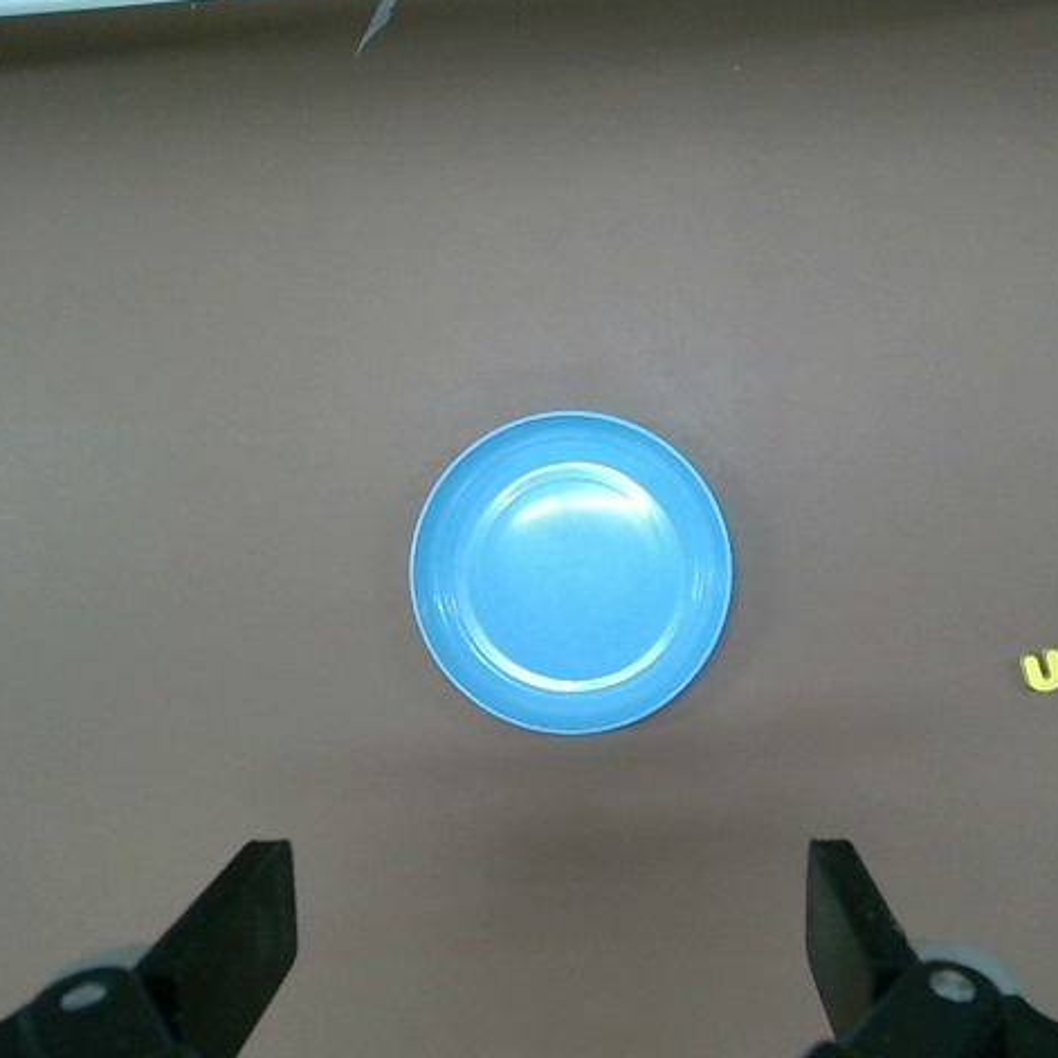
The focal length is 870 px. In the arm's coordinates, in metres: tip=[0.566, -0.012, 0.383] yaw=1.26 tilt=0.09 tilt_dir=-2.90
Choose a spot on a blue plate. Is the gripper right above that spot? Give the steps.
Blue plate: pixel (569, 573)
Going straight down, the gripper lands at: (622, 618)
Offset right in the image ≈ -0.032 m
Offset up in the image ≈ 0.028 m
Image right, in the arm's axes = (cos(yaw), sin(yaw)) = (cos(1.26), sin(1.26)) = (0.306, 0.952)
Image up, in the arm's axes = (-sin(yaw), cos(yaw)) = (-0.952, 0.306)
Move = offset right * image right + offset up * image up = -0.032 * (0.306, 0.952) + 0.028 * (-0.952, 0.306) = (-0.036, -0.022) m
Goal = tip + move = (0.566, -0.012) + (-0.036, -0.022) = (0.530, -0.034) m
Length of the move = sqrt((-0.036)^2 + (-0.022)^2) = 0.042 m
Lined up (within 0.02 m)? 0.042 >= 0.02, so no
